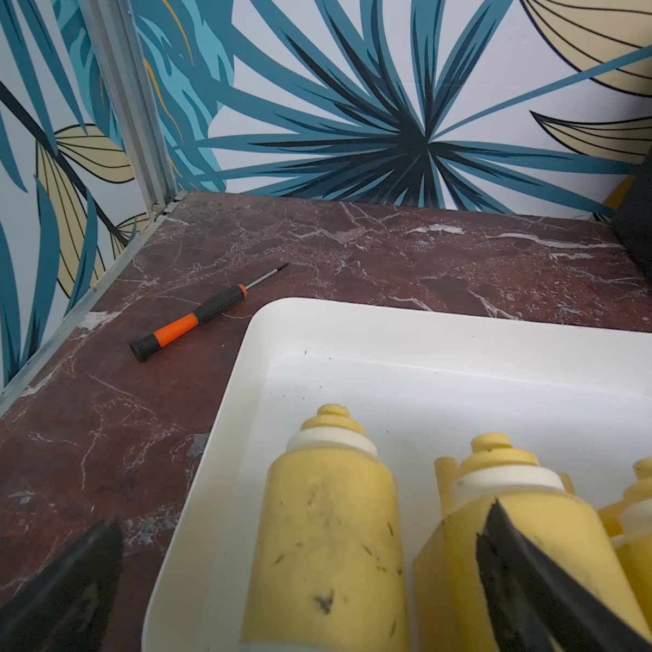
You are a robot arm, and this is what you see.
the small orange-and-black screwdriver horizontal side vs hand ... left
